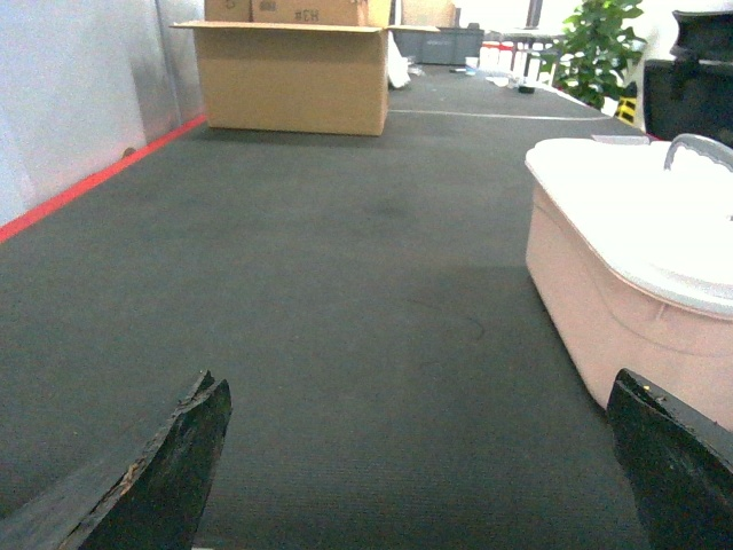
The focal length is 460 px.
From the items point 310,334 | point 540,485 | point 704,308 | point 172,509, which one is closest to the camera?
point 172,509

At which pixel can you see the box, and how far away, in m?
[619,311], 0.324 m

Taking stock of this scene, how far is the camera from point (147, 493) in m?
0.071

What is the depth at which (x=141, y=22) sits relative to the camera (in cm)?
103.3

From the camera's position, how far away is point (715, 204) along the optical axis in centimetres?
36.6

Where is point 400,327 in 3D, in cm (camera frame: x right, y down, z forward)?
(2.6, 4.2, 47.8)

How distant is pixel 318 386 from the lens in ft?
1.322

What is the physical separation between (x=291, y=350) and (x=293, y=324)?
4.1 cm

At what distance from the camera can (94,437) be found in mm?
351

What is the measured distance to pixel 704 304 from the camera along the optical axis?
0.265 m

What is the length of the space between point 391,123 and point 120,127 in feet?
2.251

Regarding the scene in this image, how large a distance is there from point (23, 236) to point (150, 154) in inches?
16.04

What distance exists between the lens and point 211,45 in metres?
1.072

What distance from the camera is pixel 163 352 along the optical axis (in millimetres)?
436

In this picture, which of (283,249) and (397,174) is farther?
(397,174)

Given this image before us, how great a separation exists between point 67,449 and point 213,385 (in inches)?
13.06

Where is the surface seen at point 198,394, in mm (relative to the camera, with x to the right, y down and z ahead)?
(-34, 21, 88)

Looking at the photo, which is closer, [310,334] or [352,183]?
[310,334]
